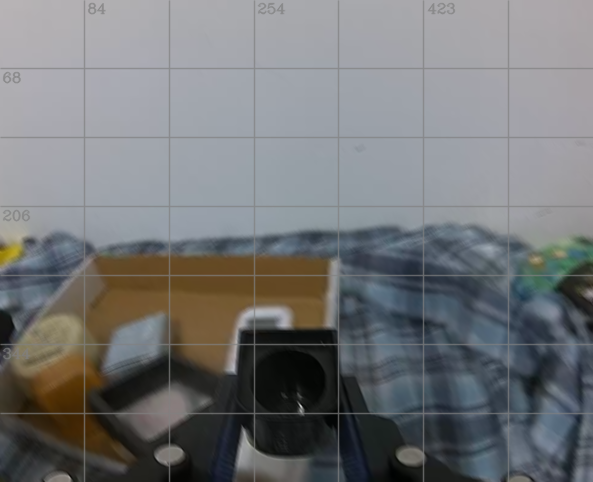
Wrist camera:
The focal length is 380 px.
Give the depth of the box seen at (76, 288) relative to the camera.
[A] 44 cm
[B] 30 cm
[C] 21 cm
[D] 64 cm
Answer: B
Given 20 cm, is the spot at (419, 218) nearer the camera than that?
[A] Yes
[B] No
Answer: B
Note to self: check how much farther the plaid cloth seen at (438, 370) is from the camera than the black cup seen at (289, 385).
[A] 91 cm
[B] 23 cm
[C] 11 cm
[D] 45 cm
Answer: C
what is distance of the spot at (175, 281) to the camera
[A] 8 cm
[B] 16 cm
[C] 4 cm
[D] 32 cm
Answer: D
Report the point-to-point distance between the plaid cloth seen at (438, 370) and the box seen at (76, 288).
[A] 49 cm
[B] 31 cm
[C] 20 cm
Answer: B
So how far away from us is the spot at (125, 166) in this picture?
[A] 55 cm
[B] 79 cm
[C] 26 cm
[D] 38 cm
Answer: D
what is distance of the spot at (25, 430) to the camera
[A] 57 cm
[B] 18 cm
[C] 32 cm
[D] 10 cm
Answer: B
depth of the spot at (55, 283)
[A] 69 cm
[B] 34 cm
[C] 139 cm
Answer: B
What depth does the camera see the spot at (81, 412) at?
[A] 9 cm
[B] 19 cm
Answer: B
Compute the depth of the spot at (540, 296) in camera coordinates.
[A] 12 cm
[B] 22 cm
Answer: B
